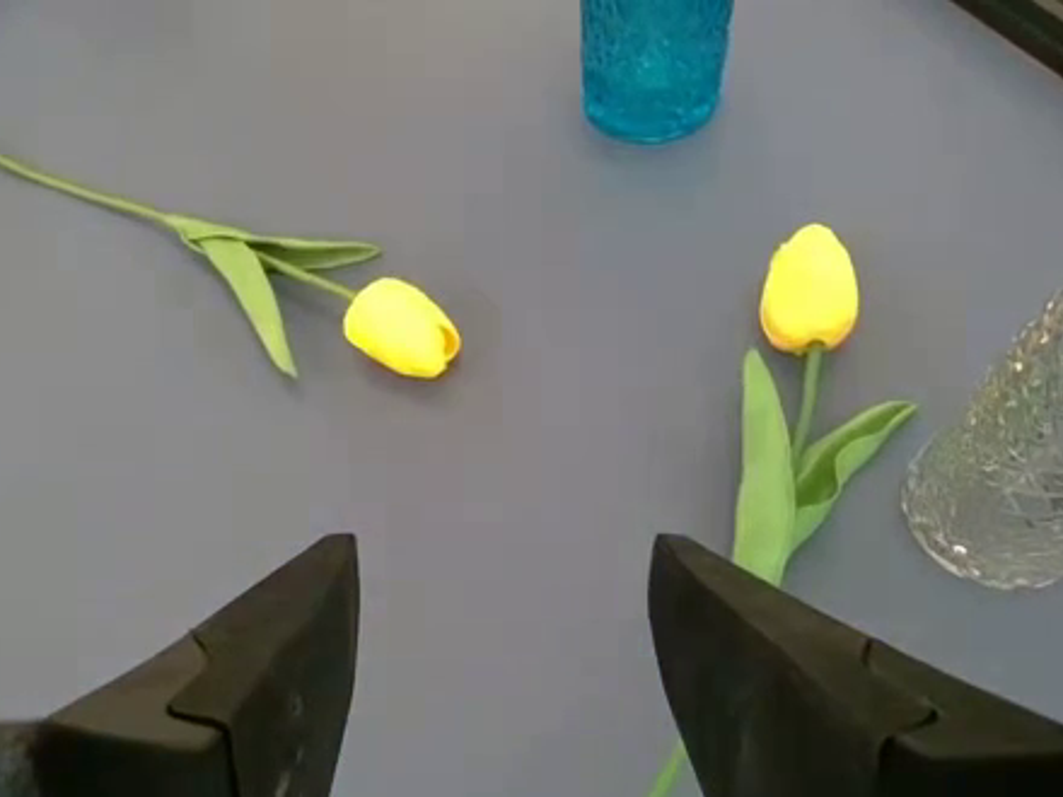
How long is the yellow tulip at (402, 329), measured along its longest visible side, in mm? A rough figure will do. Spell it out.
forty-seven millimetres
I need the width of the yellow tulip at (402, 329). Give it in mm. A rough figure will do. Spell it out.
thirty-two millimetres
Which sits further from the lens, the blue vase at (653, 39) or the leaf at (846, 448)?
the blue vase
